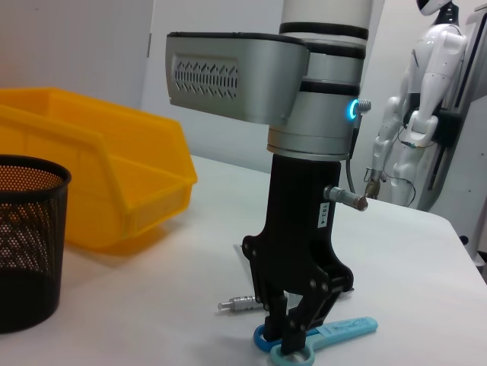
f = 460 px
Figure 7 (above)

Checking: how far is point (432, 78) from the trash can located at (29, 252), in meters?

1.757 metres

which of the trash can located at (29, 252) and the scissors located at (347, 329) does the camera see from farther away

The scissors

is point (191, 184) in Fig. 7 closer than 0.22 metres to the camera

No

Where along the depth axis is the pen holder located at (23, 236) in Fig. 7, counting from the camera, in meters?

0.307 metres

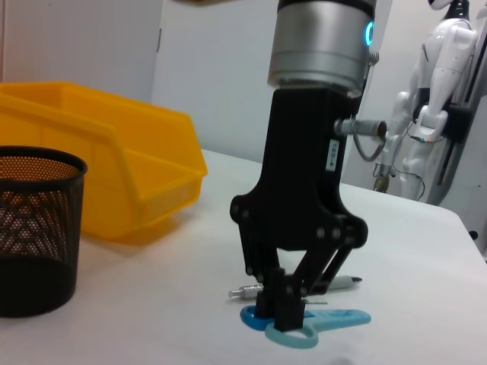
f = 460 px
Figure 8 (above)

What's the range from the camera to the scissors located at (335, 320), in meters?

0.347 metres

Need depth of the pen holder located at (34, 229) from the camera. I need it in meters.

0.318 metres

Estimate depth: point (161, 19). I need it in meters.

0.878 metres

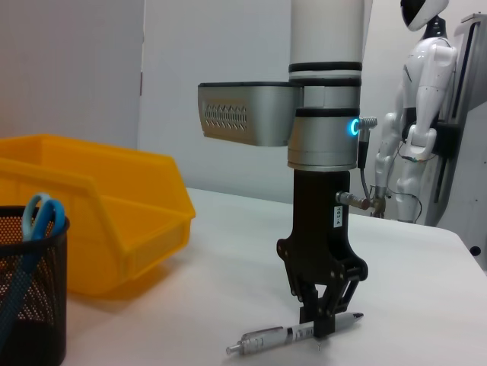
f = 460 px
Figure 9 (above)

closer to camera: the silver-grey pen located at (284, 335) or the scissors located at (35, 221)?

The scissors

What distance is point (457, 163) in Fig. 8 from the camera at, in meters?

1.900 metres

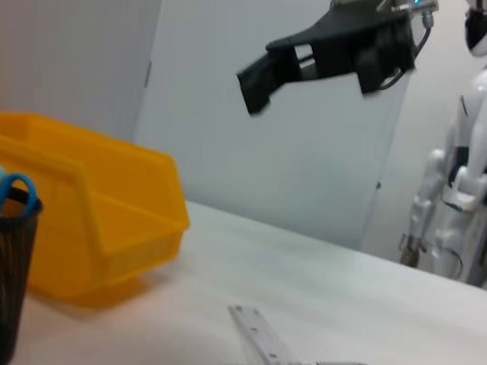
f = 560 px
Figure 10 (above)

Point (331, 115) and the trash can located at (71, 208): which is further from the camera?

Point (331, 115)

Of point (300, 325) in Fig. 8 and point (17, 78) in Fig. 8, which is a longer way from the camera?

Point (17, 78) in Fig. 8

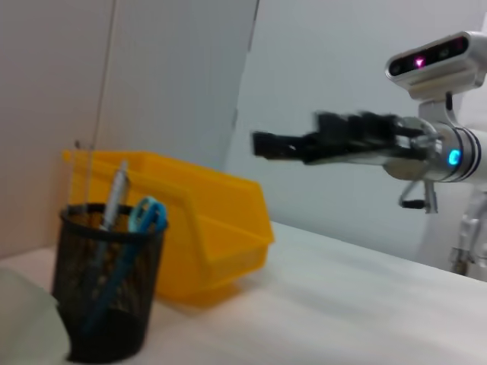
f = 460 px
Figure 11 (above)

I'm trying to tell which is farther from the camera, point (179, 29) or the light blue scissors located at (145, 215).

Point (179, 29)

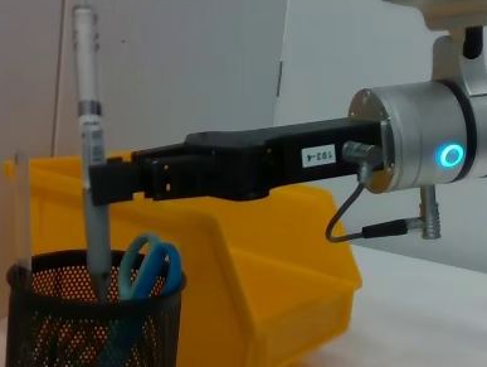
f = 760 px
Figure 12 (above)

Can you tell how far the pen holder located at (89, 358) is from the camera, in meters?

0.339 metres

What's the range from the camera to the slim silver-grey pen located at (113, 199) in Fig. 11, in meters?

0.383 metres

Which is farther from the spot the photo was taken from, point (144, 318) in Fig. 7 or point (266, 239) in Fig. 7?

Point (144, 318) in Fig. 7

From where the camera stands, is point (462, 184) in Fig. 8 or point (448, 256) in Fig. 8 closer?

Point (448, 256) in Fig. 8

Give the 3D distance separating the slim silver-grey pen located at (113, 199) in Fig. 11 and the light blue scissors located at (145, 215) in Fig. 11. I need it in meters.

0.032 metres

